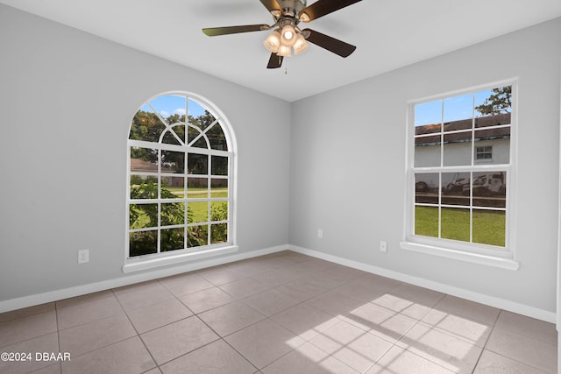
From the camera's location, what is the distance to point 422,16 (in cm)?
221

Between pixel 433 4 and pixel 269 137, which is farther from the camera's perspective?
pixel 269 137

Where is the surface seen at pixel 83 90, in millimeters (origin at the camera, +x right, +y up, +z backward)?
(-1941, 951, -2561)

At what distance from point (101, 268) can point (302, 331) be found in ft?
7.04

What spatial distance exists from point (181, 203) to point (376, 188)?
256cm

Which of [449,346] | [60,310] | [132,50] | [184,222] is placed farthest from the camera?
[184,222]

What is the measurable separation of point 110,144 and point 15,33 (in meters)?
1.12

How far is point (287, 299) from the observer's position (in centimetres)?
256

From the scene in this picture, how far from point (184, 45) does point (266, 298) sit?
2.77m

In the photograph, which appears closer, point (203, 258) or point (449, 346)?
point (449, 346)

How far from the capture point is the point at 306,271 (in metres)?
3.40

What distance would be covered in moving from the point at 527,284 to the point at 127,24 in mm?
4340

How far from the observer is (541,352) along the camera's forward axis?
1791 millimetres

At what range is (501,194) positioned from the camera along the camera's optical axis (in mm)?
2578

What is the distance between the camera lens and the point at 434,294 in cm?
275

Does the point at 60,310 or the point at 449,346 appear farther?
the point at 60,310

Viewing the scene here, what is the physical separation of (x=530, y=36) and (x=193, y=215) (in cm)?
403

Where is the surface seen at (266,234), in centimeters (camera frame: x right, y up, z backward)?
(-24, -77, -422)

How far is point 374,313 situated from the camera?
2334mm

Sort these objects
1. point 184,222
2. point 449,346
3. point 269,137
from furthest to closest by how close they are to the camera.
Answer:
point 269,137
point 184,222
point 449,346

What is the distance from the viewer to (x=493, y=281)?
249 centimetres

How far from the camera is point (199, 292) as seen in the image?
2719 mm

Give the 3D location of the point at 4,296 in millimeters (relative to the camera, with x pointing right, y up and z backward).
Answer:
(-2340, -930, -2203)
